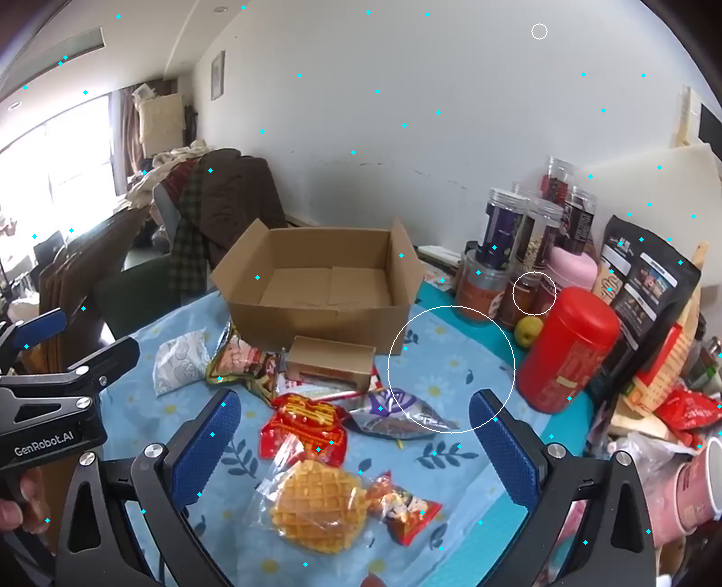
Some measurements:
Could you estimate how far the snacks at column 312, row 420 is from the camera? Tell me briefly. About 10.2 inches.
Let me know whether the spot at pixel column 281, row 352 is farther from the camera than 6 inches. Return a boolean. True
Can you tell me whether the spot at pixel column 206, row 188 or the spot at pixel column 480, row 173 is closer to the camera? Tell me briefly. the spot at pixel column 480, row 173
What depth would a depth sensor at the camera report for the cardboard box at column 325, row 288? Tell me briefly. 19.7 inches or so.
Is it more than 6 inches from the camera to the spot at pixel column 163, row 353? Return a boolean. True
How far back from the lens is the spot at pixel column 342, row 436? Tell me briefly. 10.3 inches from the camera.
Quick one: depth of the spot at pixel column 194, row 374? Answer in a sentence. The camera is 12.0 inches from the spot at pixel column 194, row 374.
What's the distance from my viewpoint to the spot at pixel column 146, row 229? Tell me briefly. 54.7 inches from the camera.
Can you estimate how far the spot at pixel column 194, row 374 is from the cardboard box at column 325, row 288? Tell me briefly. Roughly 10.8 inches.
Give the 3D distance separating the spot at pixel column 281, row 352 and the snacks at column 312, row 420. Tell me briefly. About 5.0 inches, straight-line.
